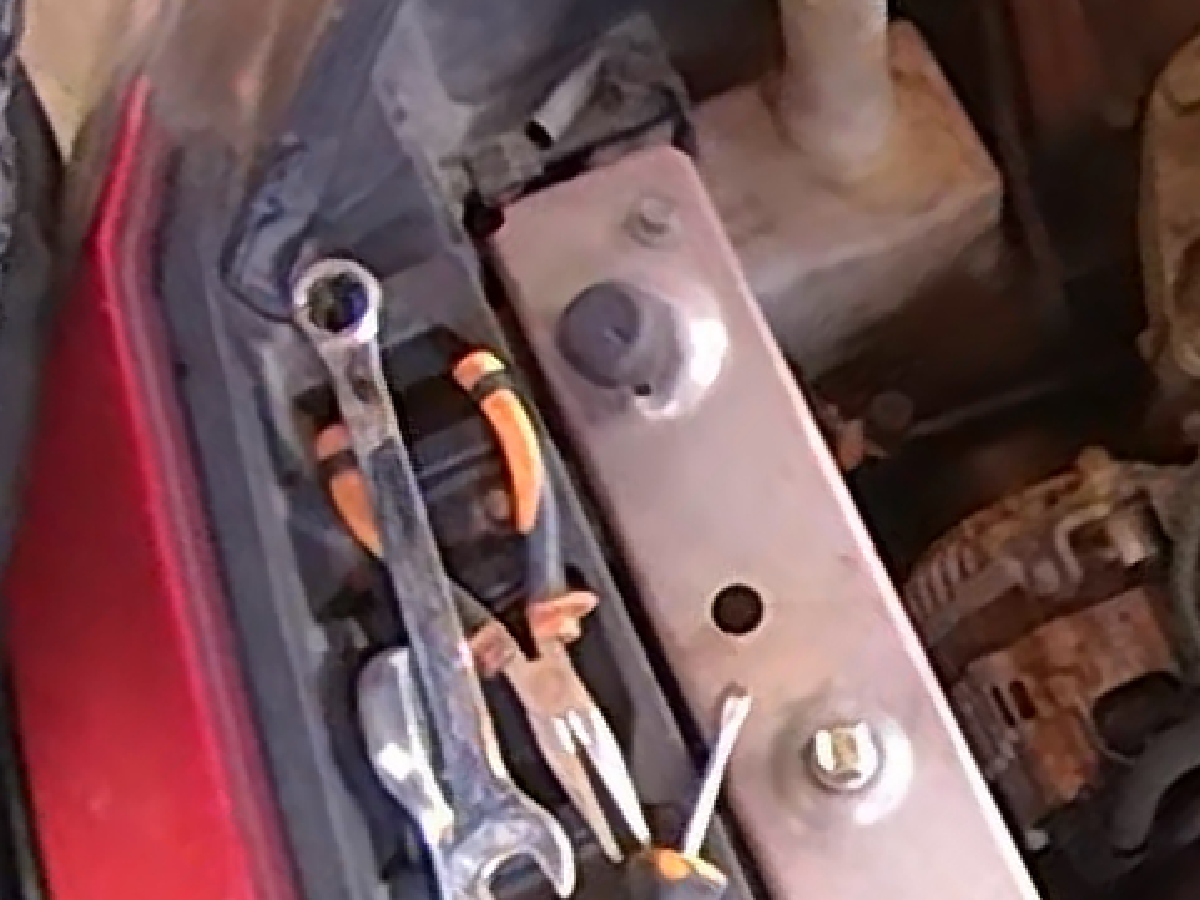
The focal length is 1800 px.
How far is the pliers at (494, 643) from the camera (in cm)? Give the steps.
Edges: (455, 348), (639, 858)
Actual size parallel to the image plane ≈ 15.8 cm
Size in pixels = √((639 - 455)² + (858 - 348)²) = 542 px
Depth = focal length × actual size / size in pixels = 1800 × 15.8 / 542 = 52.5 cm
